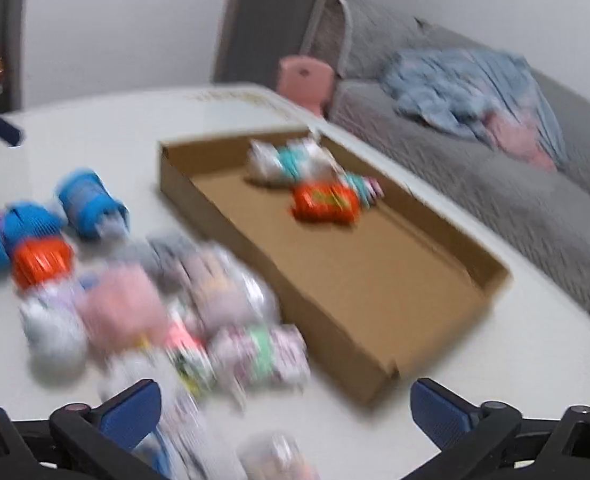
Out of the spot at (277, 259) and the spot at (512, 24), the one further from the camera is the spot at (512, 24).
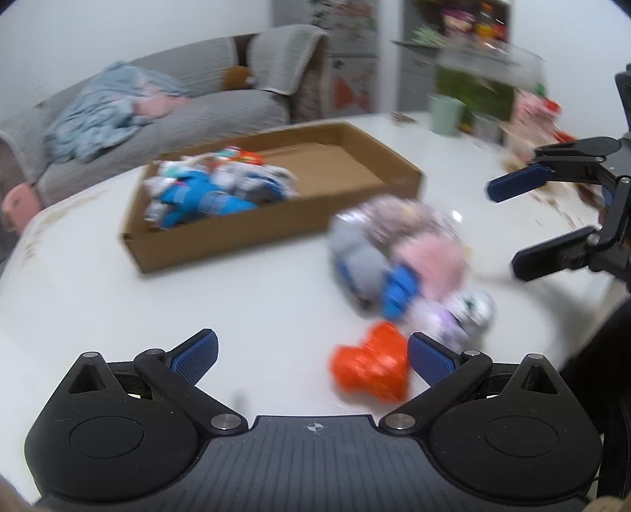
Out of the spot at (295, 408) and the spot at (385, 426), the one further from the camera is the spot at (295, 408).
